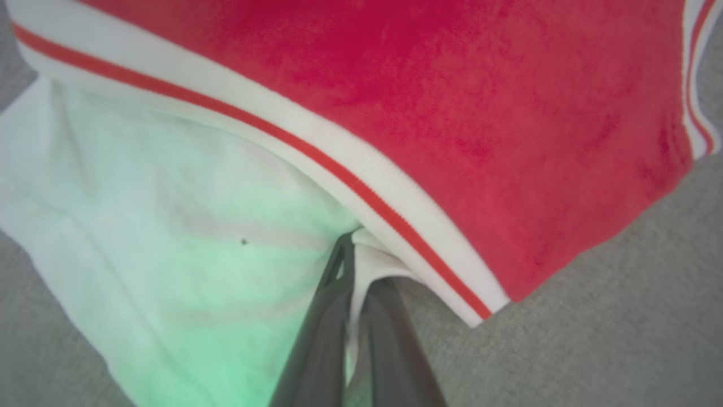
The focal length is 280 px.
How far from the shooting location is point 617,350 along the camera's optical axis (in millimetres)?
96

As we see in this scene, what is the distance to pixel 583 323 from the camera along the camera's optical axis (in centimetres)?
9.5

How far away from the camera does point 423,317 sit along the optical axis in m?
0.092

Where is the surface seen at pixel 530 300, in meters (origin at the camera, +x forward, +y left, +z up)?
(0.094, -0.058, -0.036)

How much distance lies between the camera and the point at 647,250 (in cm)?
9.6

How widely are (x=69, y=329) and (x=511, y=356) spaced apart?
15.9 cm

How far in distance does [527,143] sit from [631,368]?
0.092 meters

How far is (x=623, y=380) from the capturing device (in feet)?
0.315

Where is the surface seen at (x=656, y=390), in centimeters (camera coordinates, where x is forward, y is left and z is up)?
(9.7, -11.1, -7.3)

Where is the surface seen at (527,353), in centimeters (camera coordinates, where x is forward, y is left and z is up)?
(9.4, -5.7, -5.4)

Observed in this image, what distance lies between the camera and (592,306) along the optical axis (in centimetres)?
9.5

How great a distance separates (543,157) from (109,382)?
0.169 m

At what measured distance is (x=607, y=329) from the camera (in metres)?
0.095

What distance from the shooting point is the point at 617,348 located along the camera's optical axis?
0.314ft

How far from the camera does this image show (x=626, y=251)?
0.096 metres

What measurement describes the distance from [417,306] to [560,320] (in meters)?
0.052

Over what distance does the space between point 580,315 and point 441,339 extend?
0.165ft

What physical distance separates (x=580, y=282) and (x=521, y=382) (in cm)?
4.0
